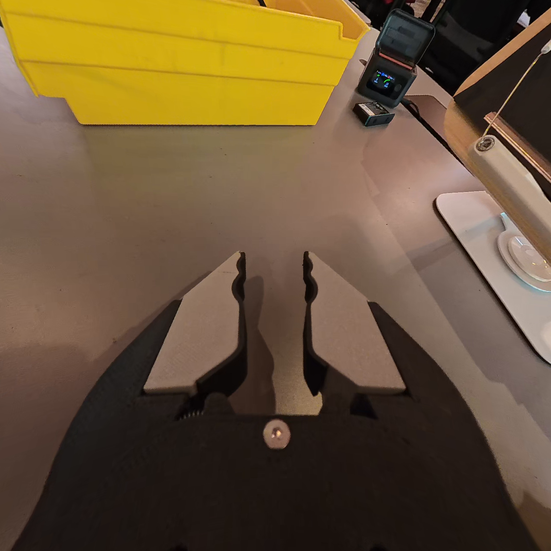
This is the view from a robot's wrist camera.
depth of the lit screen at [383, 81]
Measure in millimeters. 365 mm.
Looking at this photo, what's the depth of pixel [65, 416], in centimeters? 12.8 cm.
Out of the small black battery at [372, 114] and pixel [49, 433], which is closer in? Pixel [49, 433].
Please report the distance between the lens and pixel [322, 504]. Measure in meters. 0.041 m.
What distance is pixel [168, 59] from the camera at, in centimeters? 19.5 cm.
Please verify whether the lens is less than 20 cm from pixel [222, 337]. Yes.
